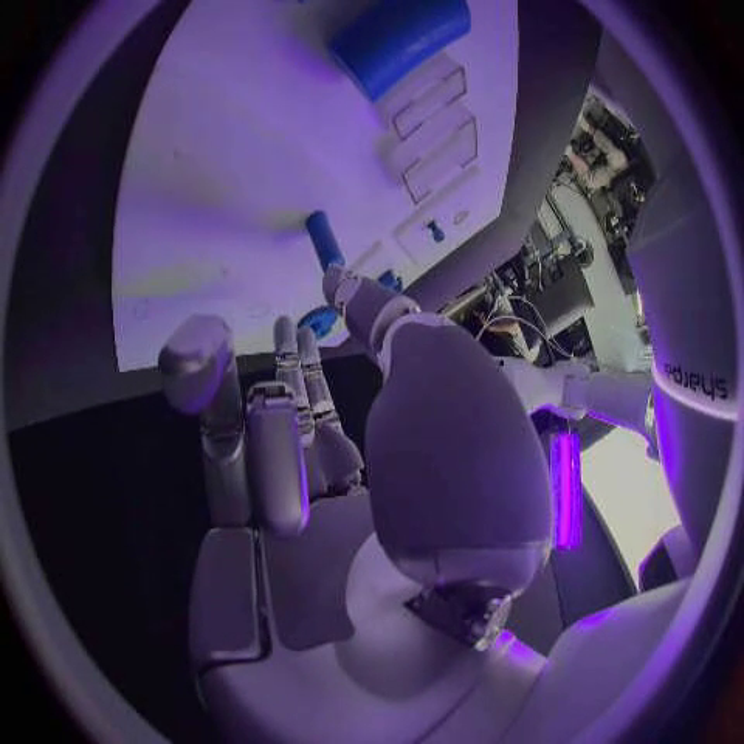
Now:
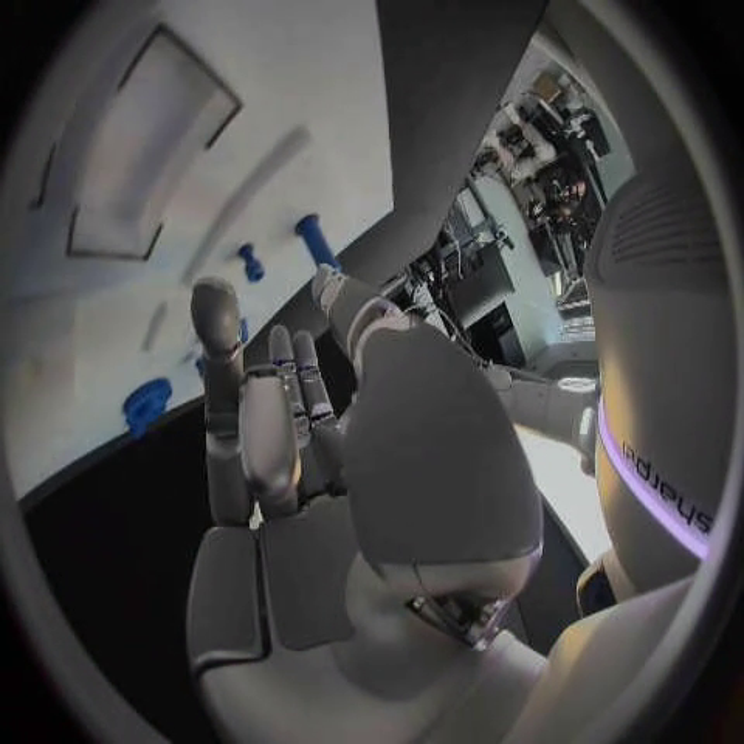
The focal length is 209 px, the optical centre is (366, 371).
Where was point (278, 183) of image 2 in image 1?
[457, 188]
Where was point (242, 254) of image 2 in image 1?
[430, 224]
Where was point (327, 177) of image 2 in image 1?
[475, 189]
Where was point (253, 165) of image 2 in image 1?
[453, 176]
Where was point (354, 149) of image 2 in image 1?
[489, 175]
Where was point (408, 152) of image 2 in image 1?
[513, 177]
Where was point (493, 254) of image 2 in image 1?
[572, 267]
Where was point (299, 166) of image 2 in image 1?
[467, 181]
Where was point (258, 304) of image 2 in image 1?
[409, 268]
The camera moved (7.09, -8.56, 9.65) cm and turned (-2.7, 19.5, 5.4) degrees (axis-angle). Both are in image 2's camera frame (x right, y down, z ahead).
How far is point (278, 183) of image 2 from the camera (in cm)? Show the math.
Same point in image 1: (457, 188)
Lens distortion: too large to triangulate
Depth ≈ 9.8 cm
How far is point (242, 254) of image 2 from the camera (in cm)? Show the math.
Same point in image 1: (430, 224)
Lens distortion: too large to triangulate
Depth ≈ 11.9 cm
